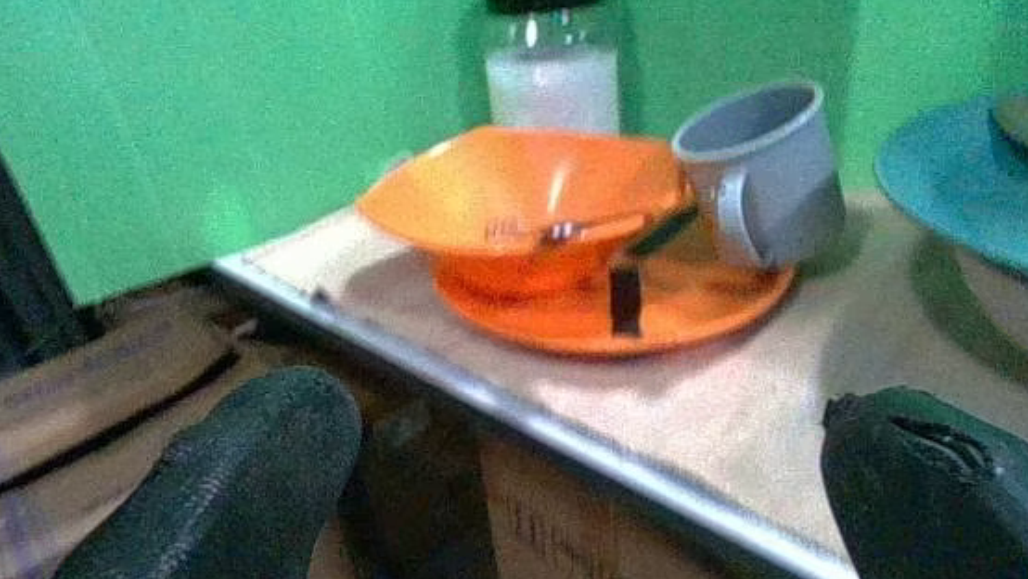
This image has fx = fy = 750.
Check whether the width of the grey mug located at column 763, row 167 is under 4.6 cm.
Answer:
No
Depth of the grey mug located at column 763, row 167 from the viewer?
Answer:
~36.0 cm
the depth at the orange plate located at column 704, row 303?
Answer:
~38.8 cm
